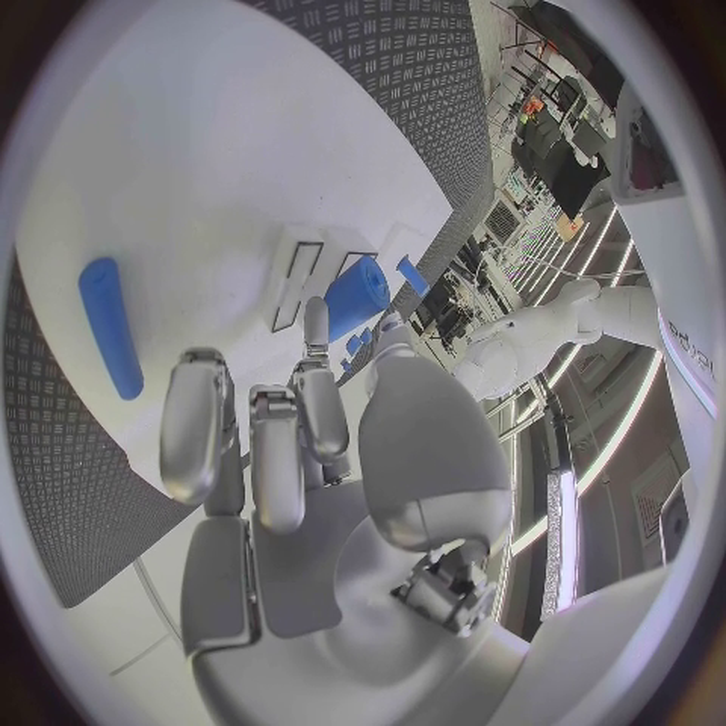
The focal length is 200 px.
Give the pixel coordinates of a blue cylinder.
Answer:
[109,324]

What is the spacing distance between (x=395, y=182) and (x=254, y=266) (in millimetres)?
114

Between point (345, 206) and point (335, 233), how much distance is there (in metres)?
0.016

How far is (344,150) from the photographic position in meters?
0.083

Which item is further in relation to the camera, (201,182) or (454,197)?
(454,197)

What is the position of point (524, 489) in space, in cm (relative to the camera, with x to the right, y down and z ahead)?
(170.5, 103.1, 149.0)

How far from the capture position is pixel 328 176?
0.090 m

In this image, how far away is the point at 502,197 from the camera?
1.506 m

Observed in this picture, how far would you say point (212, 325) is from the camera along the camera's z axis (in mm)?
99

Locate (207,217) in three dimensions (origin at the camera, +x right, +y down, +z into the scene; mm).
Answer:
(-58, -46, 60)

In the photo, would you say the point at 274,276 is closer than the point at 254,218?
No

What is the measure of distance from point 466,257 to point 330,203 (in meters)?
0.727

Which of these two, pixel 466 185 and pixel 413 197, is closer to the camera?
pixel 413 197

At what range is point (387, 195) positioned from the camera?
5.37 inches

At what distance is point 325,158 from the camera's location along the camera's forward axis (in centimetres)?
8.0

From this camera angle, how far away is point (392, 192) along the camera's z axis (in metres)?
0.138

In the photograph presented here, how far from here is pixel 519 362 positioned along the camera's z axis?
0.291 m

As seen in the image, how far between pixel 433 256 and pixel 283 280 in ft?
1.174
